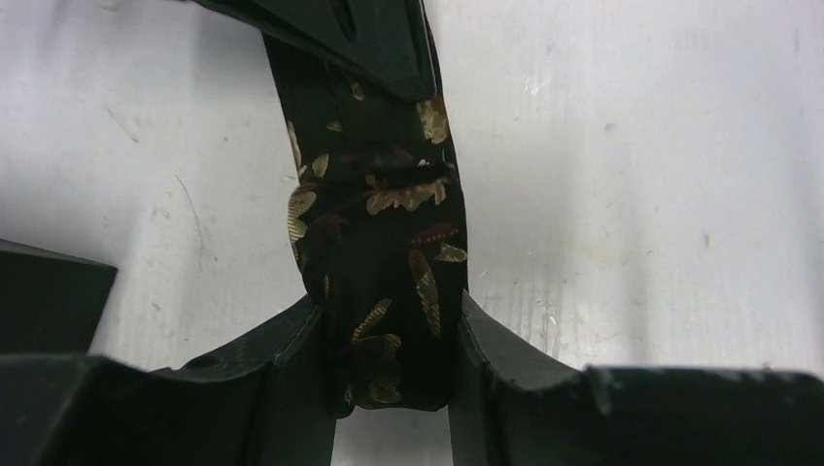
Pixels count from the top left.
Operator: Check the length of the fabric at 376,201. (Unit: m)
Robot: Around 0.094 m
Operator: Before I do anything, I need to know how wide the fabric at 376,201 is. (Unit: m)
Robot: Around 0.045 m
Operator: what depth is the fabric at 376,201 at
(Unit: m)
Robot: Around 0.107 m
